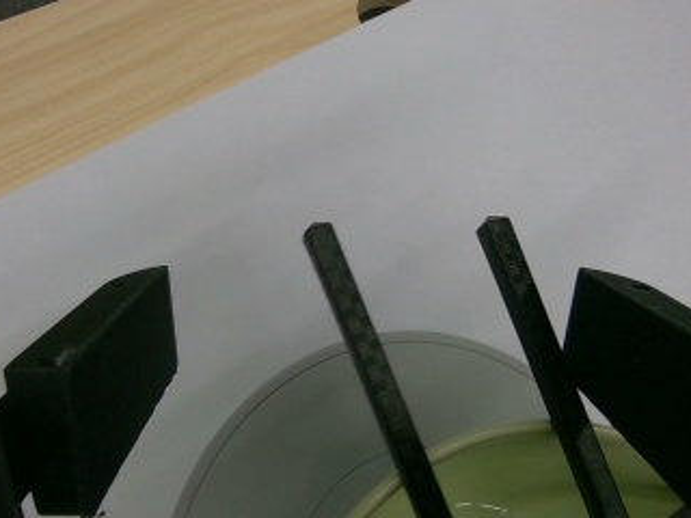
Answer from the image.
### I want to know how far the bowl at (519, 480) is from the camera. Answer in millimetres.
125 millimetres.

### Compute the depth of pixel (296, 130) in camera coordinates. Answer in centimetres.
19.1 centimetres.

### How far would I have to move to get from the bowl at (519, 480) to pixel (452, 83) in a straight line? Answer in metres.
0.162 metres.

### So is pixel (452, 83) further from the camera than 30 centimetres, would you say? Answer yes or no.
No.

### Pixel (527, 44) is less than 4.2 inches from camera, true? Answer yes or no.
No.

